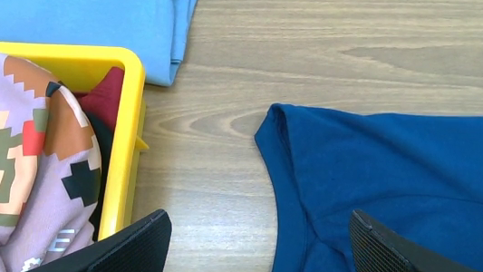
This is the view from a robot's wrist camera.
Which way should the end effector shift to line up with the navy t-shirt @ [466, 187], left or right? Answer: The answer is right.
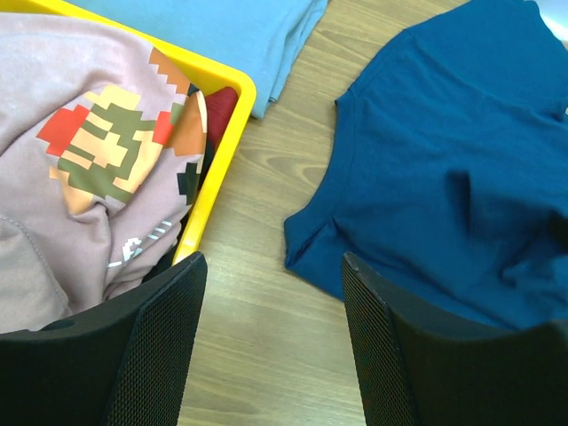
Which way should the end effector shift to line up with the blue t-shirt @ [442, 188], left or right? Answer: The answer is right.
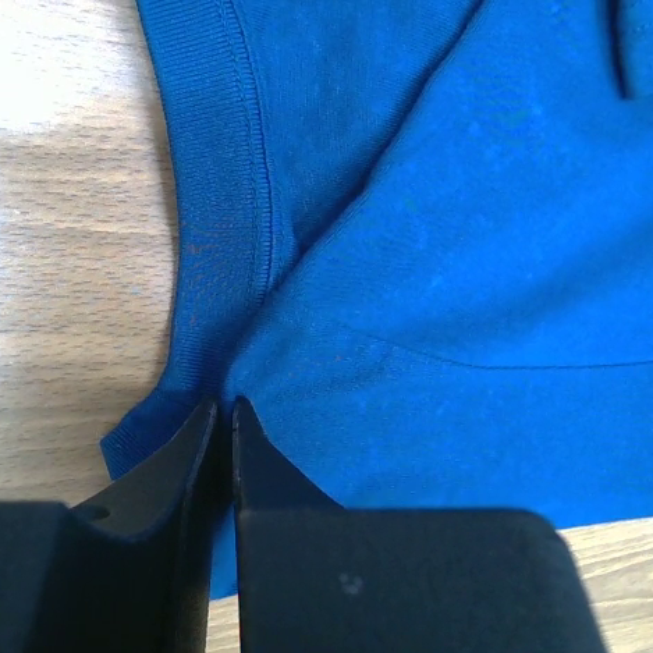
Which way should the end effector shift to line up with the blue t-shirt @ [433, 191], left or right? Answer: The answer is right.
